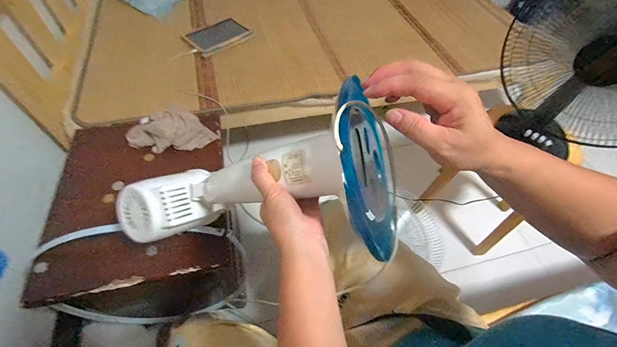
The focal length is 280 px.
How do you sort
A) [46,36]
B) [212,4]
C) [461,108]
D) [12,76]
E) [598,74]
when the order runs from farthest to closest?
[212,4] → [46,36] → [12,76] → [598,74] → [461,108]

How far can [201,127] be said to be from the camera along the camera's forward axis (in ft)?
2.120

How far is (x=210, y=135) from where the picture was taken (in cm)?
66.3

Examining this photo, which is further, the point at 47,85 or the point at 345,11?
the point at 345,11

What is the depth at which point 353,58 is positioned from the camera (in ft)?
3.658

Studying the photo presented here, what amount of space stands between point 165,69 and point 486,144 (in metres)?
1.039

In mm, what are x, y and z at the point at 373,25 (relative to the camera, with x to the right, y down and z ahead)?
(292, -663, 1249)

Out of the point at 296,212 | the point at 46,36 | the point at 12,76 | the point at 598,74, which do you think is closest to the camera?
the point at 296,212

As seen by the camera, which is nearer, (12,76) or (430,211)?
(12,76)

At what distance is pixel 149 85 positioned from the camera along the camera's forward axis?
36.57 inches

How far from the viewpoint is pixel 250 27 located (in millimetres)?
1148

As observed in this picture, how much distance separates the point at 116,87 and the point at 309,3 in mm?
893

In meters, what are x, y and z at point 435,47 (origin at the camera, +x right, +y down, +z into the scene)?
(0.516, -0.511, 1.135)

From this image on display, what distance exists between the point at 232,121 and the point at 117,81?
0.417 m

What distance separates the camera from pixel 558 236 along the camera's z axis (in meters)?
0.305

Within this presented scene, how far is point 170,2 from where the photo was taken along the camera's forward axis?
1215mm

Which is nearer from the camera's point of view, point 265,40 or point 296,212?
point 296,212

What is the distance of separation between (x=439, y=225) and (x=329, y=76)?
714 millimetres

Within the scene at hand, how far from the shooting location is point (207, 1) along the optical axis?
124.2 centimetres

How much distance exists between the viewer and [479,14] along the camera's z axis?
51.18 inches

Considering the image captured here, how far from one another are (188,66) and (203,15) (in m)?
0.338

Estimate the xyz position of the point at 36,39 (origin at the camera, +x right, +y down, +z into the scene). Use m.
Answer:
(-0.832, -0.409, 0.854)

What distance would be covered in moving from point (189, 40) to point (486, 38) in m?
1.268
